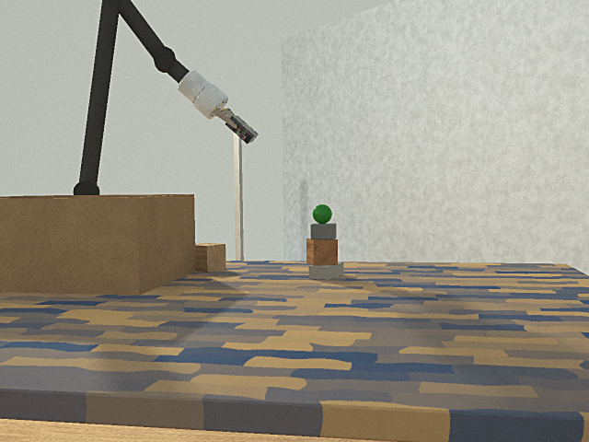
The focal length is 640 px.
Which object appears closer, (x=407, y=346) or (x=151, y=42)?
(x=407, y=346)

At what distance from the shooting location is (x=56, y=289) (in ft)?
3.782

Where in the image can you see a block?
(323, 231)

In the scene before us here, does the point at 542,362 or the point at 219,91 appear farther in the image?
the point at 219,91

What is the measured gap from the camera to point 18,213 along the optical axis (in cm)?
115.7

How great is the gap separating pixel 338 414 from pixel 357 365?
0.126 meters

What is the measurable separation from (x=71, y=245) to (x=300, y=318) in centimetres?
47.2

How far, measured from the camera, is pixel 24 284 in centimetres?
116.4

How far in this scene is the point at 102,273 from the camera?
1.135 m

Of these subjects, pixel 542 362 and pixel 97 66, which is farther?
pixel 97 66

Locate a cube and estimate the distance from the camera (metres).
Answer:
(322,251), 1.288 metres

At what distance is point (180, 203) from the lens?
132.7 cm

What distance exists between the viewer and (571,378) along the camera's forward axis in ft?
2.060

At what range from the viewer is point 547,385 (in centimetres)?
60.6

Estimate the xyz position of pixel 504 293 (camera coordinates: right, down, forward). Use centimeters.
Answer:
(36.0, 12.4, 110.1)

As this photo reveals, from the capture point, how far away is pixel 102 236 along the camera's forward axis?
113.1 cm

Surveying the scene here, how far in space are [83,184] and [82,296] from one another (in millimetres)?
468

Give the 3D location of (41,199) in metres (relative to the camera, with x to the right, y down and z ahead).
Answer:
(-0.450, -0.039, 1.147)

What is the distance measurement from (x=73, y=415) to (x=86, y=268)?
1.867 ft
